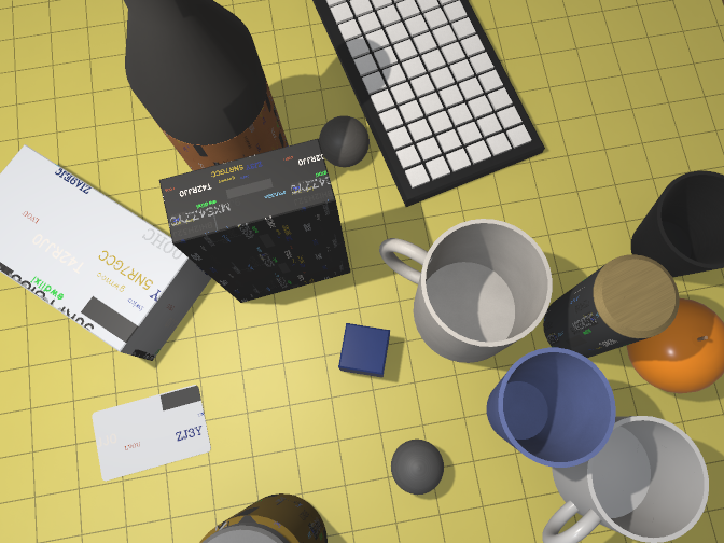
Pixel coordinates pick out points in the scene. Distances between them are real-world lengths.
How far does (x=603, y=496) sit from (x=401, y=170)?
0.998 ft

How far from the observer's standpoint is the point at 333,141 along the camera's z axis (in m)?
0.514

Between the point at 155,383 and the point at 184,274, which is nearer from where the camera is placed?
the point at 184,274

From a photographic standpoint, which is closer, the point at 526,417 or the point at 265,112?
the point at 265,112

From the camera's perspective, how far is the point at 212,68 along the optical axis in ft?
1.125

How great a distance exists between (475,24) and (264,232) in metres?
0.318

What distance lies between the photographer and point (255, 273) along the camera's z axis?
0.453 m

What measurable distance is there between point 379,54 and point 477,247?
204 mm

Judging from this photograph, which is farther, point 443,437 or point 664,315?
point 443,437

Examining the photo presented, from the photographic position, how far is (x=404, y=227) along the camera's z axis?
0.536 m

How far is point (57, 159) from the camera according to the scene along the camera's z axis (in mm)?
560

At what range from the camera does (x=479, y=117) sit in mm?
543

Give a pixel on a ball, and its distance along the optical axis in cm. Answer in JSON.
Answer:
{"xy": [417, 467], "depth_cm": 45.1}

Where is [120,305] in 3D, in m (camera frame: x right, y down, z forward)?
(-0.174, 0.024, 0.459)

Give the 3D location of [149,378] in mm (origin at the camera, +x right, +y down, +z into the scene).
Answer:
(-171, 86, 512)

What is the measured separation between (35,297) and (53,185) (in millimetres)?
106

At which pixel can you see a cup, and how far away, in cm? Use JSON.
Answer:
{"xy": [554, 407], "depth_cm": 47.9}

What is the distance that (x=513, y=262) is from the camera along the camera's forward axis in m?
0.470

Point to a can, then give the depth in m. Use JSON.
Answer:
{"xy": [613, 307], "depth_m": 0.379}

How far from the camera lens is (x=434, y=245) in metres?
0.419
